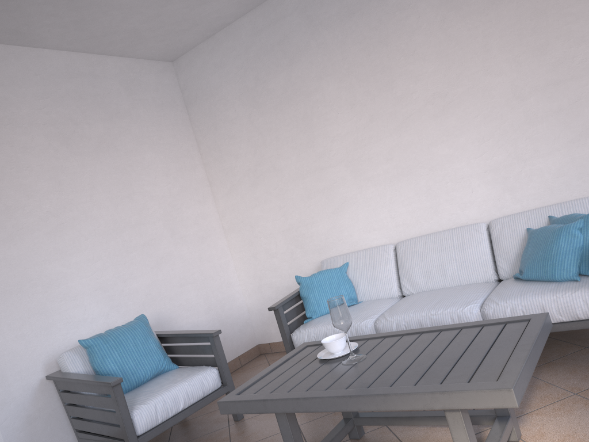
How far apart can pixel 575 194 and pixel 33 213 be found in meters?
3.52

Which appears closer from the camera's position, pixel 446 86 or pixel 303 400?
pixel 303 400

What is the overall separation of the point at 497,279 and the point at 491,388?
1.84 meters

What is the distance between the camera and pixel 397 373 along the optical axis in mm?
1920

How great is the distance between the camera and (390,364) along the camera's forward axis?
6.73 feet

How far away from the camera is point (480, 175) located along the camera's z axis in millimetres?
3448

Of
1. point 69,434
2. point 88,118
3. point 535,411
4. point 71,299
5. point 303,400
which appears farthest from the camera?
point 88,118

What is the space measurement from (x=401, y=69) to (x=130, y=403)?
2810mm

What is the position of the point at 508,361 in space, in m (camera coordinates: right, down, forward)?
(0.73, 0.48, 1.73)

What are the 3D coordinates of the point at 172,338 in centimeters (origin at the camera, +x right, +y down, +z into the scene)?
(-87, 84, 362)

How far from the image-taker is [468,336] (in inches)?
82.6

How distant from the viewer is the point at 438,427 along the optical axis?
2407mm

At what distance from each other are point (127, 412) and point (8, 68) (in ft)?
8.18

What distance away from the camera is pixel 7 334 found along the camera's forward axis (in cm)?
314

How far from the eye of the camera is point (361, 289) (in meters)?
3.75

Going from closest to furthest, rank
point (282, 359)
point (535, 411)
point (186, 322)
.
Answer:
point (535, 411), point (282, 359), point (186, 322)

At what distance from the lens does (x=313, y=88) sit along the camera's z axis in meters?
4.04

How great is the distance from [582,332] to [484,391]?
6.10 ft

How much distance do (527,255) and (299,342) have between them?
5.12 feet

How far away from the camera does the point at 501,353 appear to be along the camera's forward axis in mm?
1813

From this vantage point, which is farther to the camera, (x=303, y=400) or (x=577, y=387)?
(x=577, y=387)

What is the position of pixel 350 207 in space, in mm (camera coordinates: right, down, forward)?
(440, -107, 4045)

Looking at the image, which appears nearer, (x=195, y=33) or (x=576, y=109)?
(x=576, y=109)
